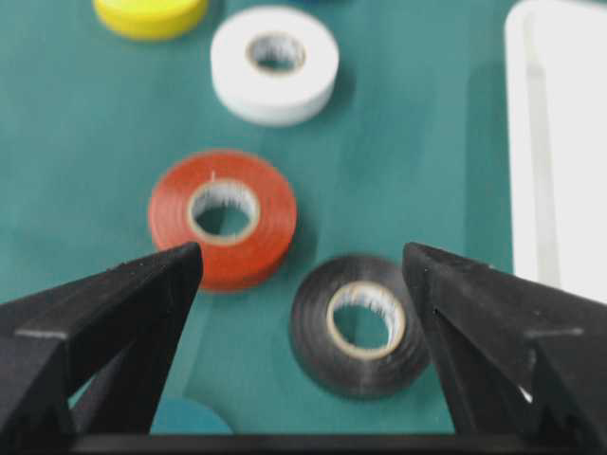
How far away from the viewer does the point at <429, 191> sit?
approximately 347 millimetres
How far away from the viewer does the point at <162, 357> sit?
approximately 130 millimetres
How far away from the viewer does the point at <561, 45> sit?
approximately 384 millimetres
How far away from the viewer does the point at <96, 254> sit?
approximately 309 millimetres
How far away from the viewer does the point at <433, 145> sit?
approximately 363 millimetres
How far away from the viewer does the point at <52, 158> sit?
approximately 333 millimetres
